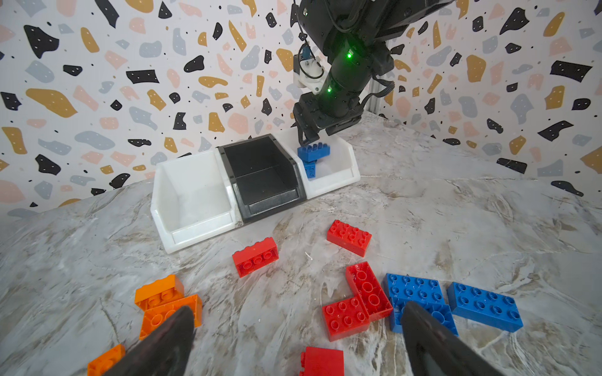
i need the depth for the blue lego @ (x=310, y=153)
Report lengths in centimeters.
45.2 centimeters
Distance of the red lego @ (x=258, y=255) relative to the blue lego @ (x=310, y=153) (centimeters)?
23.5 centimeters
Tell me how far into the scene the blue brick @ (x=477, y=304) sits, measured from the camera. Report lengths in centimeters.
24.9 centimeters
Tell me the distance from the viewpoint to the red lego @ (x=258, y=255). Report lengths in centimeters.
31.4 centimeters
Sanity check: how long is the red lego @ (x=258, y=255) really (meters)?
0.065 meters
